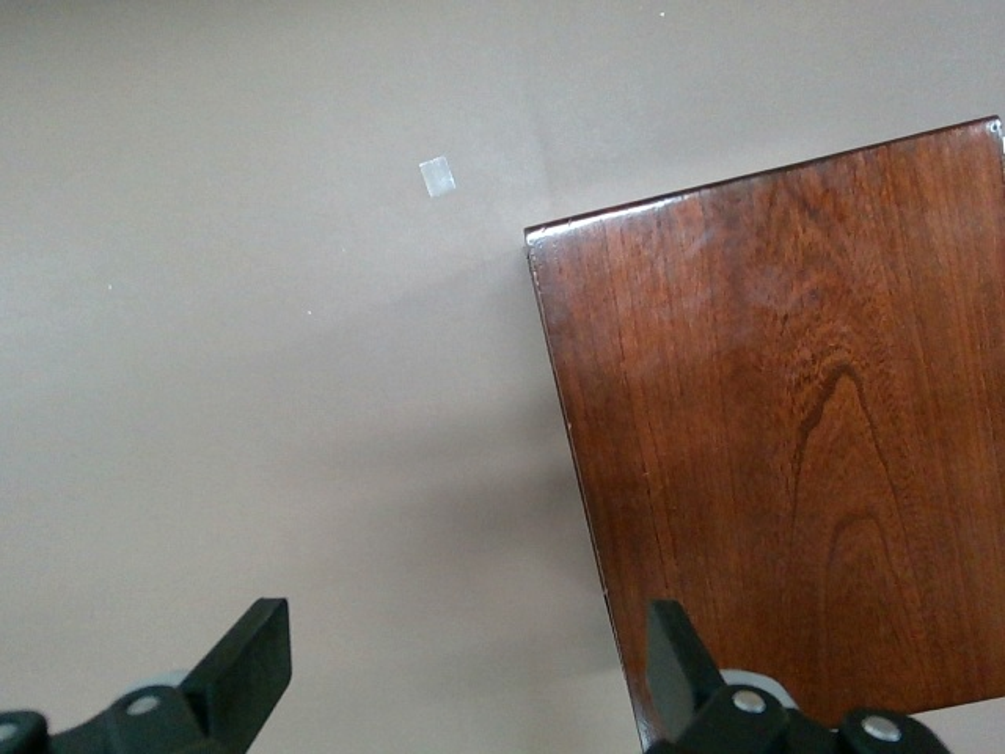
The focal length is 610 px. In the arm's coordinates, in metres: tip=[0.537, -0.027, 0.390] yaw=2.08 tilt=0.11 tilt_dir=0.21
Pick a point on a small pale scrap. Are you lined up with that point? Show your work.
Small pale scrap: at (437, 176)
Going straight down, the gripper lands at: (510, 367)
Offset right in the picture: about -0.059 m
Offset up in the picture: about 0.167 m
Picture right, in the arm's axes = (cos(yaw), sin(yaw)) = (cos(2.08), sin(2.08)) = (-0.487, 0.873)
Picture up, in the arm's axes = (-sin(yaw), cos(yaw)) = (-0.873, -0.487)
Move = offset right * picture right + offset up * picture up = -0.059 * (-0.487, 0.873) + 0.167 * (-0.873, -0.487) = (-0.117, -0.133) m
Goal = tip + move = (0.537, -0.027) + (-0.117, -0.133) = (0.420, -0.160) m
Distance to move = sqrt((-0.117)^2 + (-0.133)^2) = 0.177 m
Lined up (within 0.02 m)? 0.177 >= 0.02, so no
